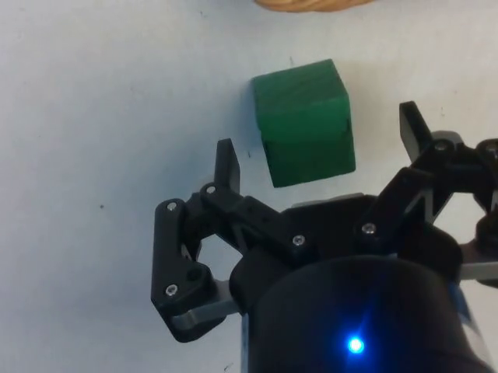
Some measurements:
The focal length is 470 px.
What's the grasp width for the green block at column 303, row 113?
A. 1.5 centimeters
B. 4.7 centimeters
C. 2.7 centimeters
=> B. 4.7 centimeters
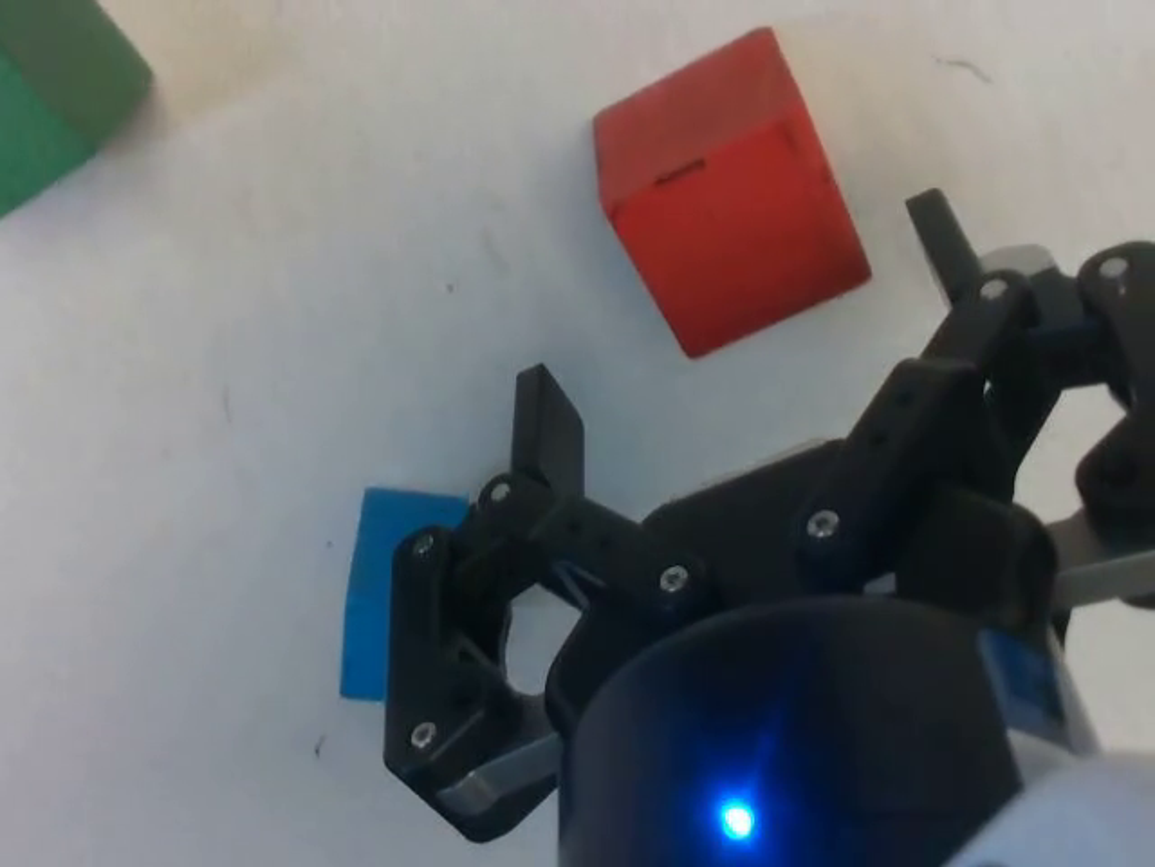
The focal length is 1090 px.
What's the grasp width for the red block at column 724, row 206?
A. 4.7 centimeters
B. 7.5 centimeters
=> A. 4.7 centimeters
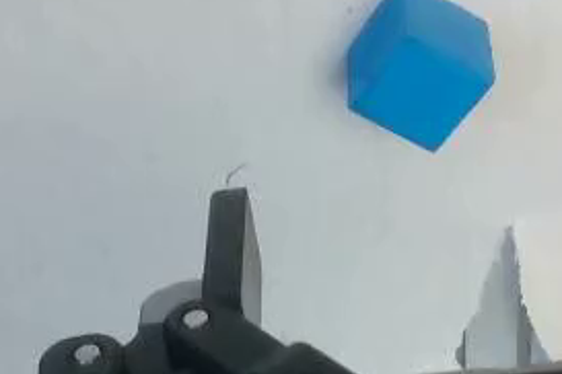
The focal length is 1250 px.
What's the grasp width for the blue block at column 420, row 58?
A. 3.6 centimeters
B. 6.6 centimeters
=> B. 6.6 centimeters
